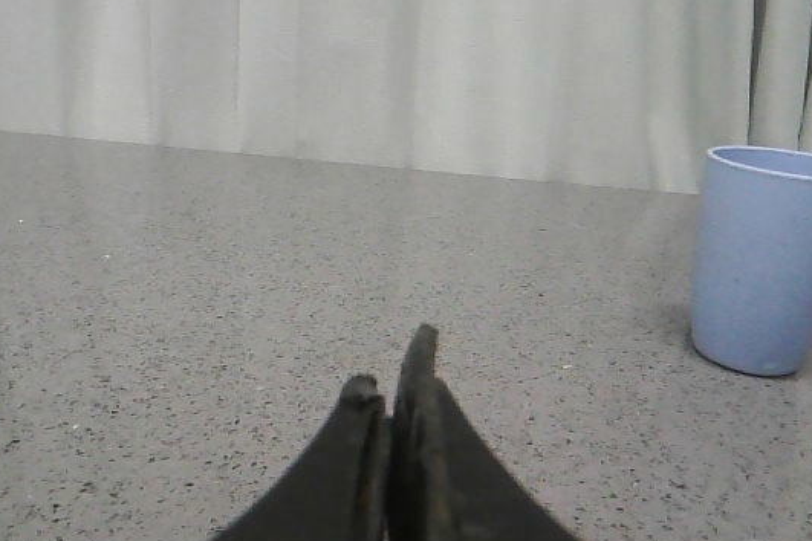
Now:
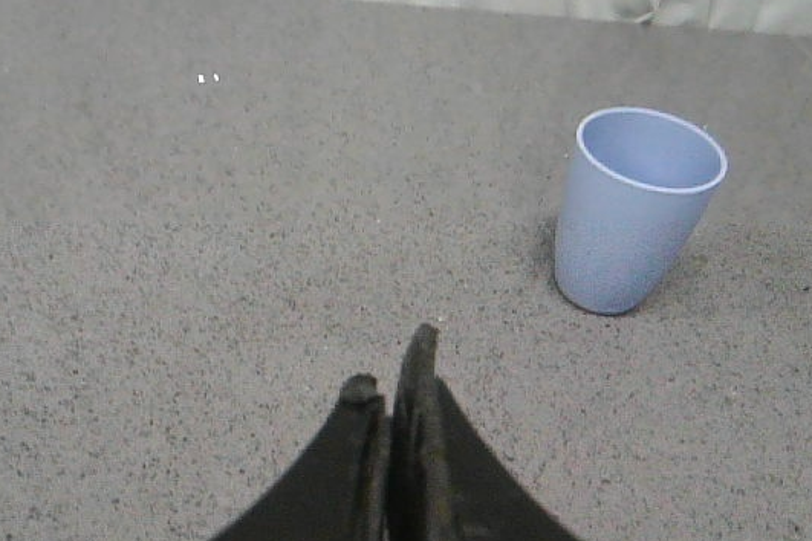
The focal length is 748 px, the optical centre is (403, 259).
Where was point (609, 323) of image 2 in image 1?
[768, 383]
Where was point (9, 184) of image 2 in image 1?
[108, 254]
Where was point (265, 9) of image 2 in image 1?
[361, 173]
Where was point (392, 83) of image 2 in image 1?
[486, 216]
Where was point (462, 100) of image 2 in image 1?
[559, 228]
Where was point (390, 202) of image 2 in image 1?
[496, 285]
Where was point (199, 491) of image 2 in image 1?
hidden
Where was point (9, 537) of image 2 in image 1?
[52, 507]
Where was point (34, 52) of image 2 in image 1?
[146, 185]
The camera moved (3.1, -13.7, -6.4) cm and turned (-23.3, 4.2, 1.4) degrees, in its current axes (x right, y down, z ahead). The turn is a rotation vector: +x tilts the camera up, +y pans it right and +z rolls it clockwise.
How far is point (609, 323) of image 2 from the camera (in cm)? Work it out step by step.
In image 1: (768, 383)
Lens distortion: small
With the camera's turn undone = (768, 383) rotated by (23.3, -4.2, -1.4) degrees = (707, 67)
Disparity in y = 67 - 323 = -256 px
Pixels from centre = 67 - 259 = -192 px
Depth = (focal length × move down - pixels from centre × move ahead) / disparity = (748 × (-13.7) - (-192) × (-6.4)) / (-256) = (-10247.6 - 1228.8) / (-256) = -11476.4 / (-256) = 44.8 cm
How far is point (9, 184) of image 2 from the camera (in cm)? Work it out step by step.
In image 1: (108, 254)
Lens distortion: small
With the camera's turn undone = (108, 254) rotated by (23.3, -4.2, -1.4) degrees = (7, -66)
Disparity in y = -66 - 184 = -250 px
Pixels from centre = -66 - 259 = -325 px
Depth = (focal length × move down - pixels from centre × move ahead) / disparity = (748 × (-13.7) - (-325) × (-6.4)) / (-250) = (-10247.6 - 2080) / (-250) = -12327.6 / (-250) = 49.3 cm
